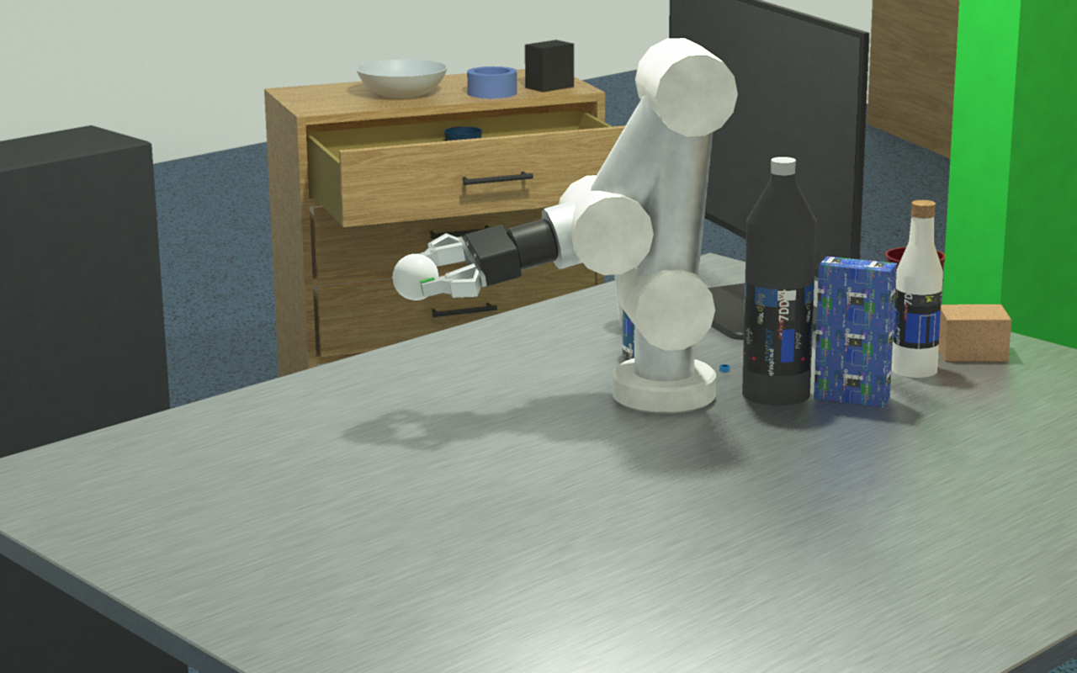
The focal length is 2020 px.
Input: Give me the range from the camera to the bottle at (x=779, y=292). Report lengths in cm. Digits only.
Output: 254
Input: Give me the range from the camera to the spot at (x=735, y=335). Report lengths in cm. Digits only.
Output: 283
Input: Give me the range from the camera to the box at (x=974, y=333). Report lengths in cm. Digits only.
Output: 273
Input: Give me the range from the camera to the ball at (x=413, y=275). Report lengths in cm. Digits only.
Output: 248
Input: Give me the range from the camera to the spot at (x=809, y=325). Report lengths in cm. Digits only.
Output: 257
